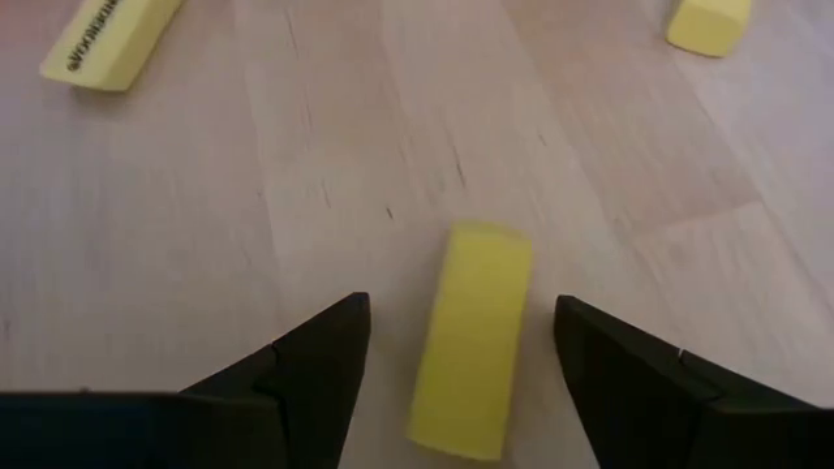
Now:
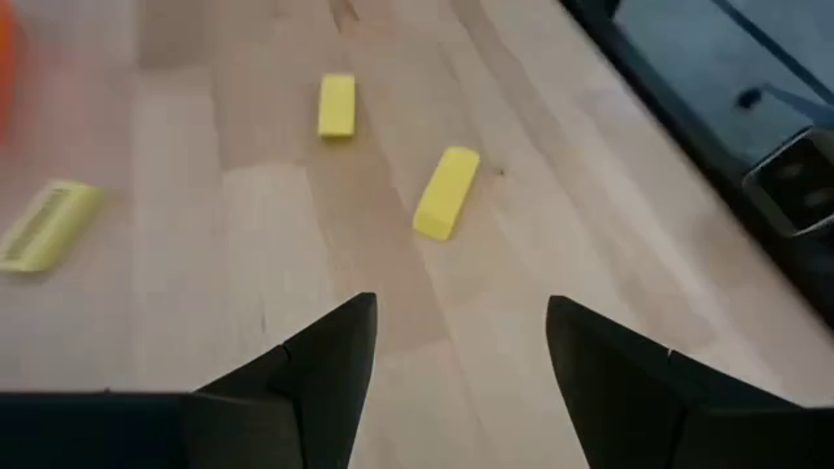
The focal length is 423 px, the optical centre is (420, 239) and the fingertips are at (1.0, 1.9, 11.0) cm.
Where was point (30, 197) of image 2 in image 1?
out of view
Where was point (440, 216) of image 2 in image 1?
[724, 8]
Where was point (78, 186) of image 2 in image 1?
out of view
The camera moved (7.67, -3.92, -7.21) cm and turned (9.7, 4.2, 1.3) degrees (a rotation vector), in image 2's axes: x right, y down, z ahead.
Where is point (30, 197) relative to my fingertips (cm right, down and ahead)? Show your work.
In image 1: out of view, so can't triangulate
Depth by eye ≈ 23.0 cm
Right of the camera ≈ -21.5 cm
Down from the camera ≈ -2.3 cm
From the fingertips = (right, down, depth) - fingertips = (-21.5, -2.3, 23.0) - (1.0, 1.9, 11.0) = (-22.5, -4.2, 12.0) cm
Is that point where the fingertips would close? no
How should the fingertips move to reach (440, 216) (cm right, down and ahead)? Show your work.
In image 1: (724, 8)
Lens distortion: small
Corrected for the turn = (724, 8) rotated by (-9.7, -4.2, -1.3) degrees = (656, 96)
Shift in x = 656 - 440 = 216 px
Pixels from centre = 656 - 420 = 236 px
Depth = (focal length * move right - pixels from centre * move ahead) / shift = (423 * 7.67 - 236 * (-7.21)) / 216 = (3244.41 - (-1701.56)) / 216 = 4945.97 / 216 = 22.9 cm
Right of the camera = (x - centre x) * depth / focal length = (440 - 420) * 22.9 / 423 = 1.1 cm
Down from the camera = (y - centre y) * depth / focal length = (216 - 239) * 22.9 / 423 = -1.2 cm
From the fingertips = (right, down, depth) - fingertips = (1.1, -1.2, 22.9) - (1.0, 1.9, 11.0) = (0.1, -3.1, 11.9) cm
Is that point where the fingertips would close? no
